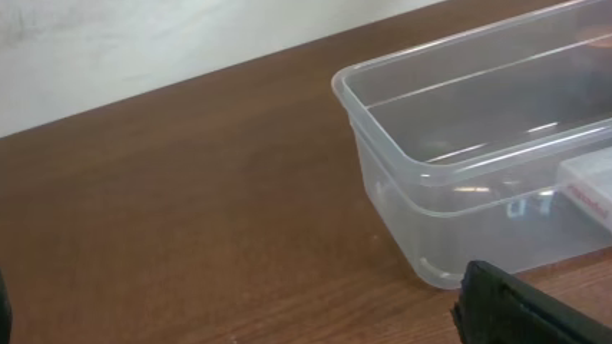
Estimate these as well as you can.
How big is the gap between the gripper tips and the container located at (480, 106)?
1: 0.644 m
2: 1.312 m
3: 0.316 m
=> 3
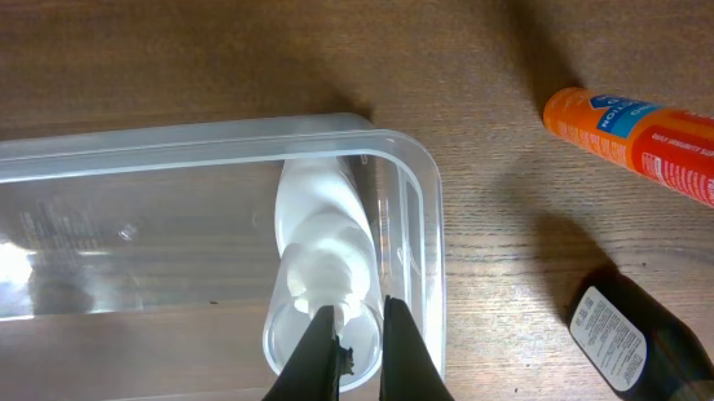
How big is the gap between the gripper tips and the dark glossy bottle located at (640, 347)?
1: 0.371 m
2: 0.194 m
=> 2
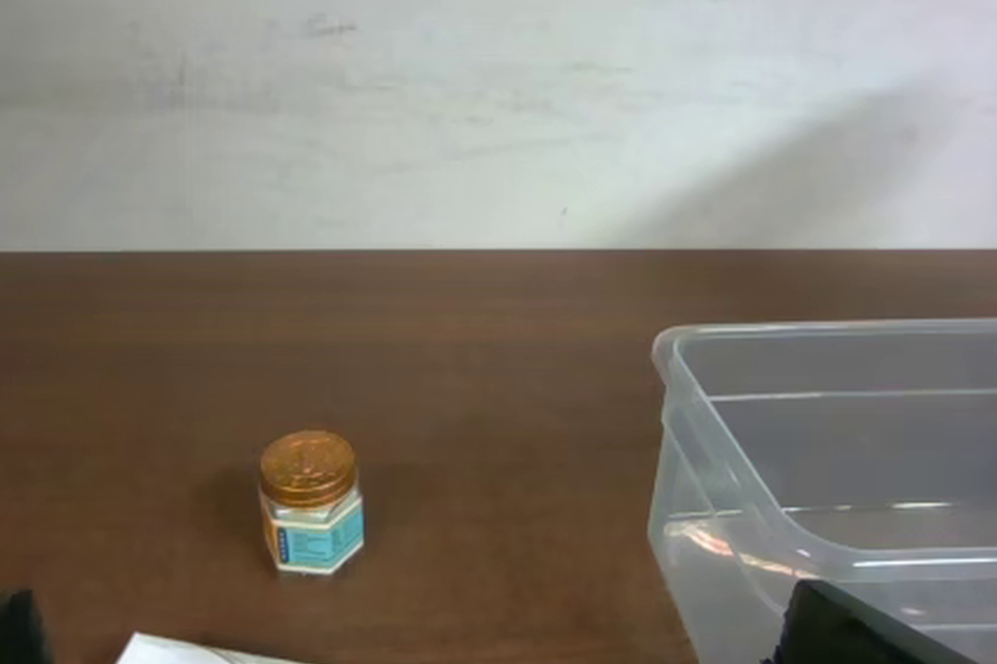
How big is the gap between the gripper tips and the container located at (914, 460)?
1: 0.554 m
2: 0.346 m
=> 2
